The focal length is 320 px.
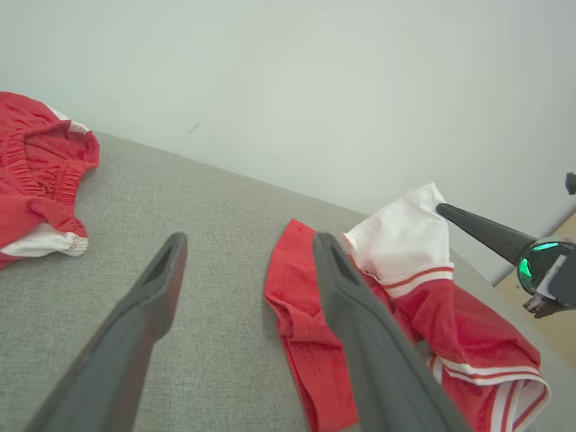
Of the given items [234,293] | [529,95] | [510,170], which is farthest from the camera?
[510,170]

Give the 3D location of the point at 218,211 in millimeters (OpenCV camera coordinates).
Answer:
(-76, -5, 343)

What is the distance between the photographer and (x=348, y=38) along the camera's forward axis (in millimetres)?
560

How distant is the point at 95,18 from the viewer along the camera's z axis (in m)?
0.42

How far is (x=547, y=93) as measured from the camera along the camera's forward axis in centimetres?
75.9

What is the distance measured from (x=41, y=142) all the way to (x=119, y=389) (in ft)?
0.95

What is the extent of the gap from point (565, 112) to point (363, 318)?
3.307 feet

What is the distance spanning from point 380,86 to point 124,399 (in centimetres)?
66.9

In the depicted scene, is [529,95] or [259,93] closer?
[259,93]

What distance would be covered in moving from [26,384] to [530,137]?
102.1cm

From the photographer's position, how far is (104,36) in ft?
1.42

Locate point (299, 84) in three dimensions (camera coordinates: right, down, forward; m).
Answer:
(0.019, -0.232, 0.572)

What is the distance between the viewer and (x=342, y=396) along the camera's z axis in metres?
0.23

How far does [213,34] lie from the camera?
484 millimetres

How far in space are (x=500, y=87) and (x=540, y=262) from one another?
23.62 inches

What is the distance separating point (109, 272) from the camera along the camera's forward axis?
209 millimetres

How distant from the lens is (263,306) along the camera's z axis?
0.27m

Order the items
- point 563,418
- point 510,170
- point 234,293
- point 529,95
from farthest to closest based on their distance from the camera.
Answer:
point 510,170 → point 529,95 → point 563,418 → point 234,293

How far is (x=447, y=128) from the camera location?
73.0 centimetres

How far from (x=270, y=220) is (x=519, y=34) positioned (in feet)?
2.13

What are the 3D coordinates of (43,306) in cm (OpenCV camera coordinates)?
(-14.6, 5.4, 16.8)

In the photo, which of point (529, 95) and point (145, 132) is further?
point (529, 95)

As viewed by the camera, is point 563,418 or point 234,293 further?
point 563,418
